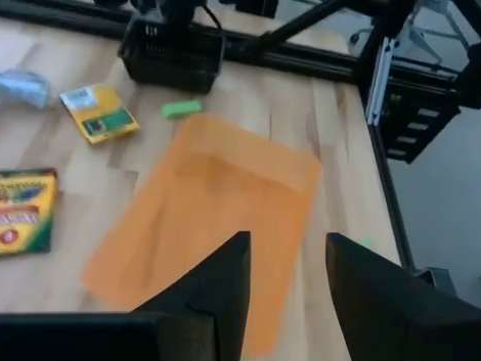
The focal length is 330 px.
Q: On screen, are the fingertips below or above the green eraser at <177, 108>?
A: below
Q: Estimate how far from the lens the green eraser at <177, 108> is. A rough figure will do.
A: about 51 centimeters
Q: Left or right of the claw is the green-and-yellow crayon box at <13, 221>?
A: left
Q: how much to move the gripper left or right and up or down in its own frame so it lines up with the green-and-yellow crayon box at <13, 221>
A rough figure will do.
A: 28 centimeters to the left / 10 centimeters down
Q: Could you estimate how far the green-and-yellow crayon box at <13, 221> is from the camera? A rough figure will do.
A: about 36 centimeters
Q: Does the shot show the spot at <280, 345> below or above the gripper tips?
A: below
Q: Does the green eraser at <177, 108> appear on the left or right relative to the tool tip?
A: left
